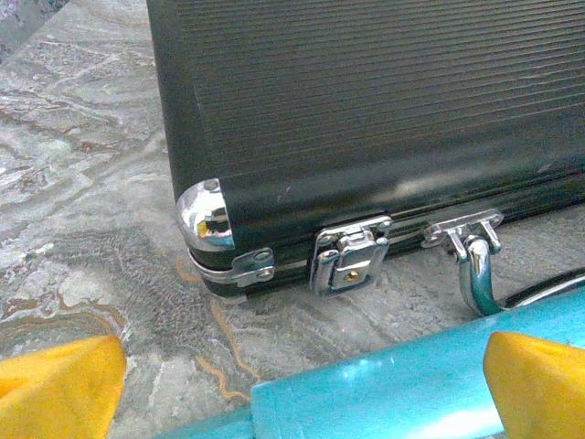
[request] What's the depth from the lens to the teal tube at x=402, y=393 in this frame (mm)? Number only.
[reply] 103
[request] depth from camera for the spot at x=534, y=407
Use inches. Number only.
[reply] 2.9
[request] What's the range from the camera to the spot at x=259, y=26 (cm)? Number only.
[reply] 15.3
